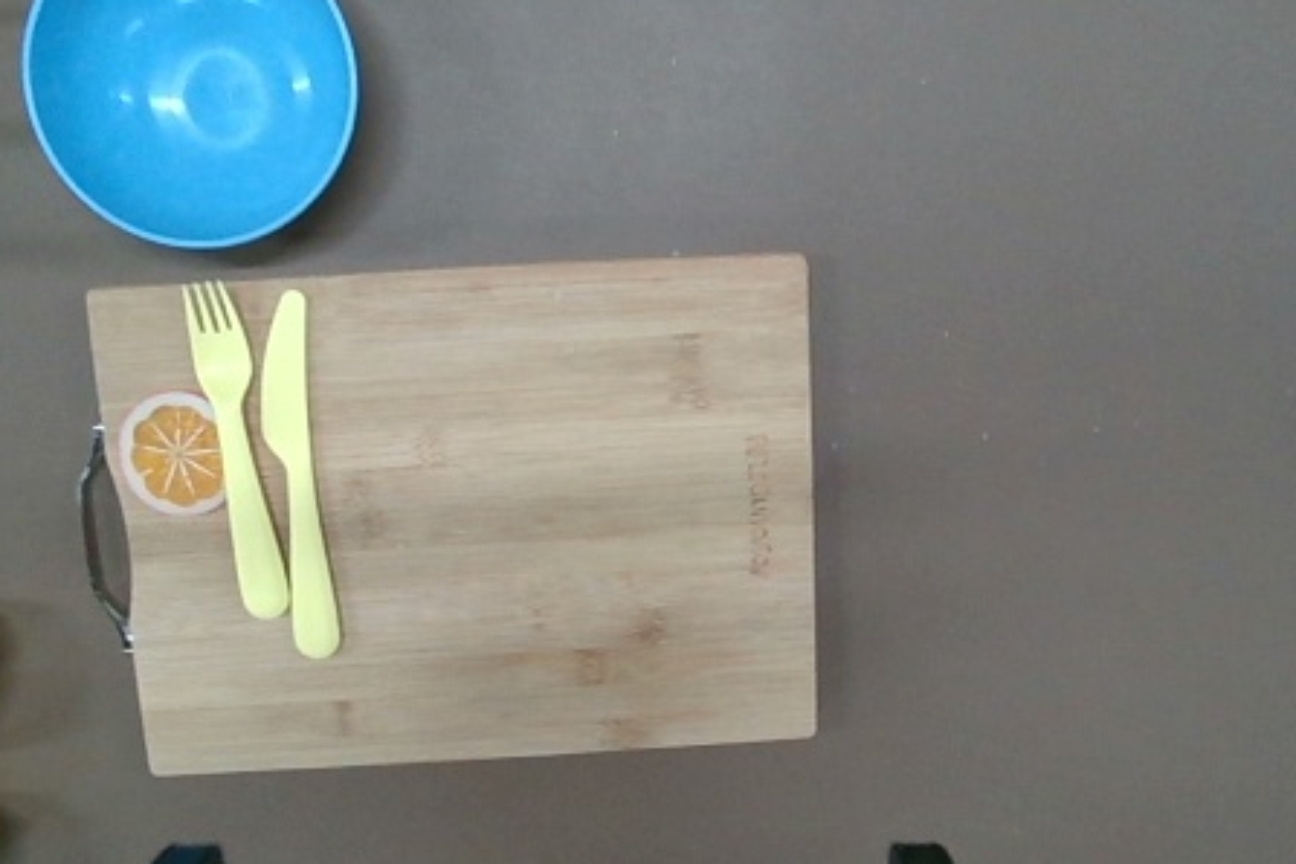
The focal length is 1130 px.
1. The blue bowl at (187, 47) or the orange at (166, 439), which is larger in reality?
A) the orange
B) the blue bowl
B)
2. quick one: does the cutting board at (566, 447) move right or left to get to the orange at (166, 439)?
A) right
B) left
B)
3. Which way, left or right, should the blue bowl at (187, 47) be dragged across the image to reach the cutting board at (566, 447)?
A) left
B) right
B)
4. To be placed on the blue bowl at (187, 47), does the orange at (166, 439) have to go down or up in the frame?
A) up
B) down
A)
5. Using the blue bowl at (187, 47) as the origin, is the cutting board at (566, 447) up or down along the image's vertical axis?
A) down
B) up
A)
